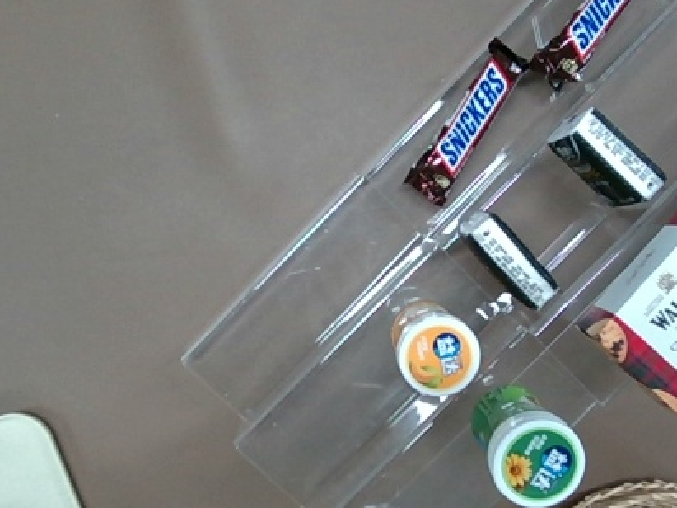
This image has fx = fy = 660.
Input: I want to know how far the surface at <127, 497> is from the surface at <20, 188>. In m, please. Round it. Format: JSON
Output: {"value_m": 0.29}
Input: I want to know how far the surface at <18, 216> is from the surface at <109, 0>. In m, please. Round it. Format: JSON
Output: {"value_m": 0.20}
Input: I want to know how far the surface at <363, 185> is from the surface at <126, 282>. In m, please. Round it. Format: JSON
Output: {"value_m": 0.23}
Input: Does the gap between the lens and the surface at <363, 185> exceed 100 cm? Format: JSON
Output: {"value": false}
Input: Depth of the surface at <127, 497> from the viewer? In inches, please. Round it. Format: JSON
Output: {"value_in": 24}
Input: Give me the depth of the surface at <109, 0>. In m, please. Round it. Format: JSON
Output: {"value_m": 0.58}
